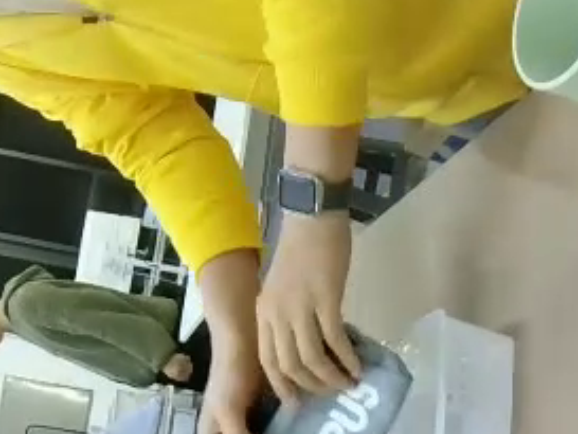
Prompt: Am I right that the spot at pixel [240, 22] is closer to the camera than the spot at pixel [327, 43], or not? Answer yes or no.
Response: no

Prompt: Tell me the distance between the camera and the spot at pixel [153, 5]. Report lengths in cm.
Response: 63.6 centimeters

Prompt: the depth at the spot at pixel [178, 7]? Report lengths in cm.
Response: 64.0 centimeters

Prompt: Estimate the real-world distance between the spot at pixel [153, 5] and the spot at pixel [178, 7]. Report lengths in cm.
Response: 2.2 centimeters

